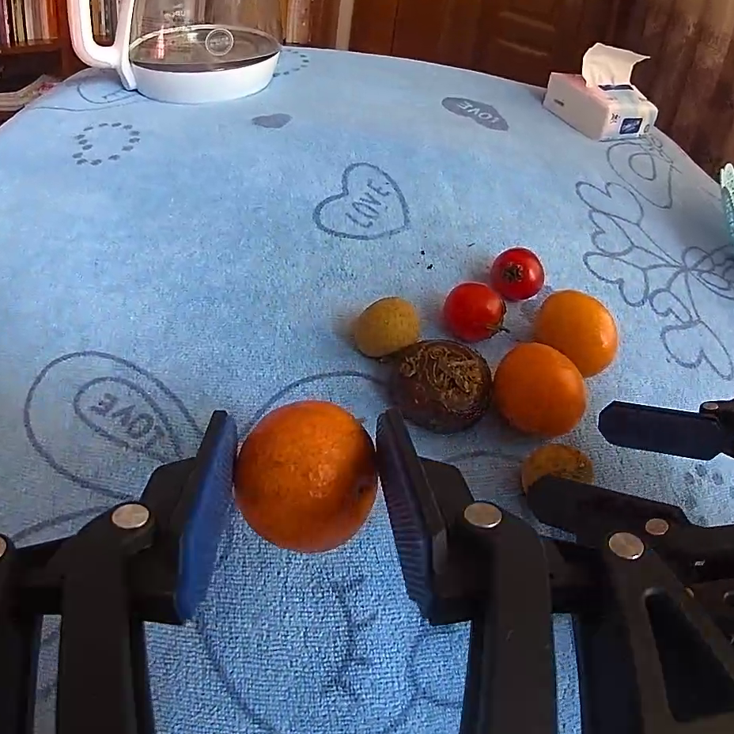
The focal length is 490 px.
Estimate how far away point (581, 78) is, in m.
0.447
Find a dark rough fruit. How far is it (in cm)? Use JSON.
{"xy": [440, 382], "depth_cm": 17.8}
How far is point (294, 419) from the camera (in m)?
0.116
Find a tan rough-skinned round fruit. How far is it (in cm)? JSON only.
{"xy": [387, 324], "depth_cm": 19.7}
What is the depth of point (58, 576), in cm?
6.3
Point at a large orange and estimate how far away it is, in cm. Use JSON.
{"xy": [304, 474], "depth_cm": 10.6}
